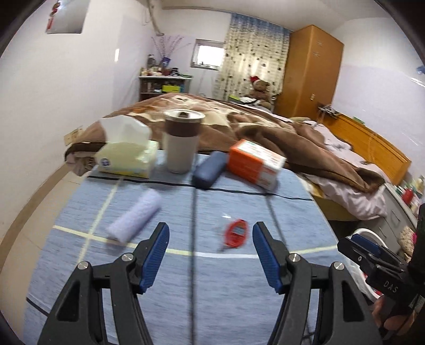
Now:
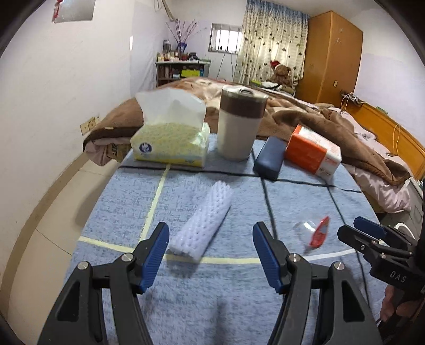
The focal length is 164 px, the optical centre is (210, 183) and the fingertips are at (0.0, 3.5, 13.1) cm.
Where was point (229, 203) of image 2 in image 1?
[157, 206]
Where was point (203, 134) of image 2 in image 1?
[149, 151]
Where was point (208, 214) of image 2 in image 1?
[134, 212]
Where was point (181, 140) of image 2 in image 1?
[130, 157]
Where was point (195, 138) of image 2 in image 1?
[141, 155]
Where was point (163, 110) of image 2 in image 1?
[119, 132]
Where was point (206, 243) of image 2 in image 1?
[132, 233]
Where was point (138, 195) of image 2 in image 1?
[96, 198]
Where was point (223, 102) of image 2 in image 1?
[165, 124]
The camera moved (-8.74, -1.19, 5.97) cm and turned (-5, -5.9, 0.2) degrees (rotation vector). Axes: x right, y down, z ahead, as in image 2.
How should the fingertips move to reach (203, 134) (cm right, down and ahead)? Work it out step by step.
Match in image 1: (149, 151)
Lens distortion: too large to triangulate
Depth by eye ≈ 28.0 cm
Right of the camera ≈ -1.3 cm
Down from the camera ≈ -8.5 cm
From the fingertips = (right, down, depth) - fingertips = (-1.3, -8.5, 28.0) - (0.0, 3.5, 13.1) = (-1.3, -12.0, 14.9) cm
Would the fingertips close on that exact spot? no
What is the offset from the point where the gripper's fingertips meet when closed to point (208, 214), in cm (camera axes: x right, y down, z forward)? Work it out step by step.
Match in image 1: (134, 212)
Lens distortion: too large to triangulate
Depth by eye ≈ 17.8 cm
Right of the camera ≈ -0.1 cm
Down from the camera ≈ 3.5 cm
From the fingertips = (right, down, depth) - fingertips = (-0.1, 3.5, 17.8) - (0.0, 3.5, 13.1) = (-0.1, 0.0, 4.7) cm
Would the fingertips close on that exact spot? no
